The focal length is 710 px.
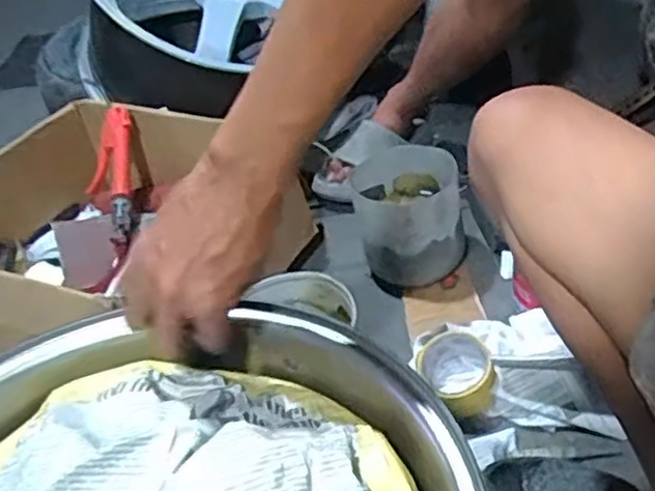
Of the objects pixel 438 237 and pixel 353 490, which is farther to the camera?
pixel 438 237

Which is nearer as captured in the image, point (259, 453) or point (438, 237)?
point (259, 453)

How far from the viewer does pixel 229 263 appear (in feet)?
1.519

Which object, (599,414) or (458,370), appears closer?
(599,414)

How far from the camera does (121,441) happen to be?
45.7 cm

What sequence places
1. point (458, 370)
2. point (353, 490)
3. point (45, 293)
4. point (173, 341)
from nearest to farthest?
point (353, 490) < point (173, 341) < point (45, 293) < point (458, 370)

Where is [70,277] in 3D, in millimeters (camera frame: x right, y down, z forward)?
(-336, 40, 1002)

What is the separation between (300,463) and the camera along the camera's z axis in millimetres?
427

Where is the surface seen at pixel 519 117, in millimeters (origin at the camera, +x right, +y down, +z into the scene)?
(138, -92, 493)

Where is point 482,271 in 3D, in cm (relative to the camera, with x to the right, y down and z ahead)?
(23.1, 3.8, 103.3)

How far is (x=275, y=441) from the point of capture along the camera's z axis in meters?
0.454

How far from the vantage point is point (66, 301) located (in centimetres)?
78.2

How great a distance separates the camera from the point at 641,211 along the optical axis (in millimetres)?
482

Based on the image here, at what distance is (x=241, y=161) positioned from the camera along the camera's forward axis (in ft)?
1.462

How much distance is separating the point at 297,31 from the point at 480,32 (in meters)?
0.565

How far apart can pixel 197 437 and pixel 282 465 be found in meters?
0.071

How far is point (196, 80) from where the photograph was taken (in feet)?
4.014

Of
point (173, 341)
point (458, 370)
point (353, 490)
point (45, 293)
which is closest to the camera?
point (353, 490)

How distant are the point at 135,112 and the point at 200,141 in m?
0.099

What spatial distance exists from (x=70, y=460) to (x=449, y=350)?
1.718 ft

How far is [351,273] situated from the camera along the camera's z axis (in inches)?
42.39

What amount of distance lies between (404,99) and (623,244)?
69.4 centimetres

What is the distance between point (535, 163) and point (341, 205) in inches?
27.31
